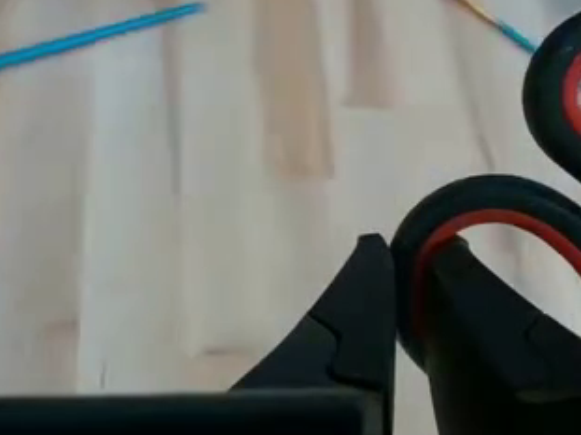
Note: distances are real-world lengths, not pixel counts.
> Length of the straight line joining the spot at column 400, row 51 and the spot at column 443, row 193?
approx 31.3 cm
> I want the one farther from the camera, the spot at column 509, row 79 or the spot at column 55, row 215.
The spot at column 509, row 79 is the more distant one.
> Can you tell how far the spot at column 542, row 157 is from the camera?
Approximately 38.7 cm.
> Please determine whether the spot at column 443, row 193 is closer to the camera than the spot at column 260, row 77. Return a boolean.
True
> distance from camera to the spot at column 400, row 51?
I'd say 39.5 cm.
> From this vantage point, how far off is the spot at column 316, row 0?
The camera is 39.7 cm from the spot at column 316, row 0.
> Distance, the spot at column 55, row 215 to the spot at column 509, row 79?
Roughly 29.8 cm in a straight line.
